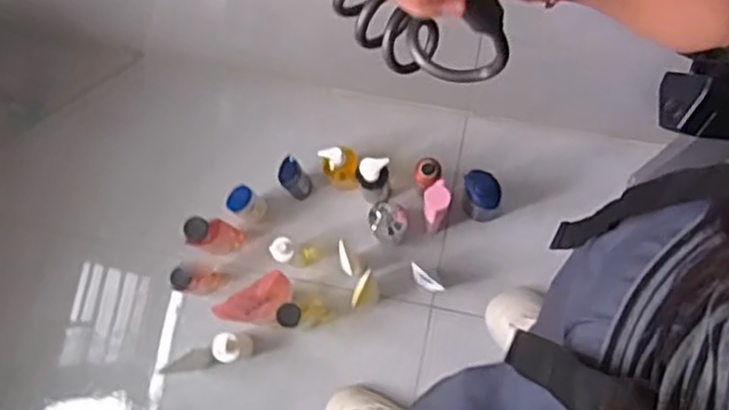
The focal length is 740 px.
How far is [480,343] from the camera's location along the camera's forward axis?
4.710ft

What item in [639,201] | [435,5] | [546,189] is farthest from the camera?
[546,189]

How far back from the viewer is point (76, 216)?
146.9 cm

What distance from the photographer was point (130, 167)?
1.52 metres

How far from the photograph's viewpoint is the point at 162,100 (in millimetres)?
1531

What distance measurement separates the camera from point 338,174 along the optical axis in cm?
140.5

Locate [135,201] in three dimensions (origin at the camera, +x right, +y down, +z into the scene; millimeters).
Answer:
(-466, -7, 1507)

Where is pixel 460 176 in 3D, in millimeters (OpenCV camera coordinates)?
(184, -55, 1415)

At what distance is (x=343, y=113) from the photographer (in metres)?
1.49

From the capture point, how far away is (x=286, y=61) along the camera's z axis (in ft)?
4.87

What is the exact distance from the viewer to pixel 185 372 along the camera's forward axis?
1407 mm

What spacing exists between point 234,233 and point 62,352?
0.42 m

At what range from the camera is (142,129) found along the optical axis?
5.001 ft

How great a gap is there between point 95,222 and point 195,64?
1.240 ft

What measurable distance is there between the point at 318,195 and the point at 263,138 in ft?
0.56

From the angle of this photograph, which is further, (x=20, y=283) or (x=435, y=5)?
(x=20, y=283)

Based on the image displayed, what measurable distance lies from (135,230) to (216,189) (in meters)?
0.18

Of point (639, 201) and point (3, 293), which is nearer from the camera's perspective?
point (639, 201)

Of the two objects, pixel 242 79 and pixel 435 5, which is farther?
pixel 242 79

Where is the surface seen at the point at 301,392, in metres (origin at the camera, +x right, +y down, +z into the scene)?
(-0.121, 0.360, 1.417)

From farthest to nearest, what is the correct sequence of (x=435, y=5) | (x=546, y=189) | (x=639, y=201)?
(x=546, y=189) > (x=639, y=201) > (x=435, y=5)

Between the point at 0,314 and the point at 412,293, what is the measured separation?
0.80 metres

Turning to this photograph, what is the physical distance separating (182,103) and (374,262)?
519 mm
